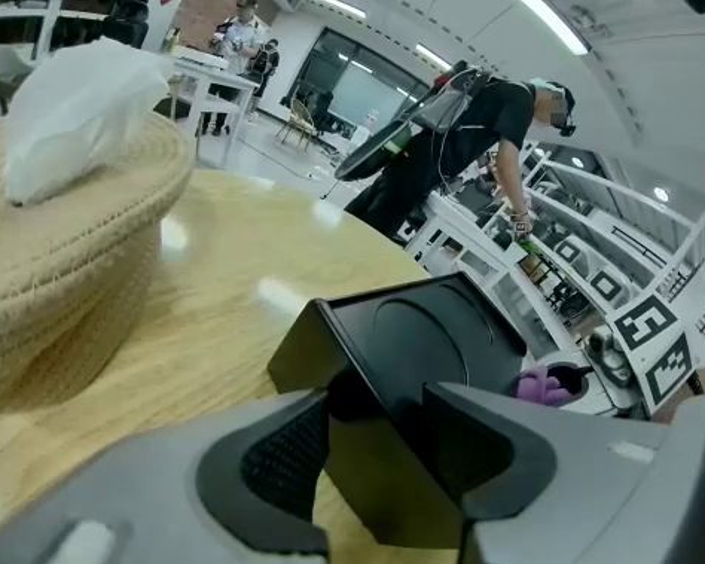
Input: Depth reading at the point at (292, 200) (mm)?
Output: 336 mm.
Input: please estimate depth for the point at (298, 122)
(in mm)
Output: 3110 mm.
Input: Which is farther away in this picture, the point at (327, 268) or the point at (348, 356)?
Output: The point at (327, 268).
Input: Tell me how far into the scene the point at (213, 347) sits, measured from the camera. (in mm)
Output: 138 mm.
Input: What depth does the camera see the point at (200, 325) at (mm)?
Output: 141 mm.
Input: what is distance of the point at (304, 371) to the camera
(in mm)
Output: 119 mm.
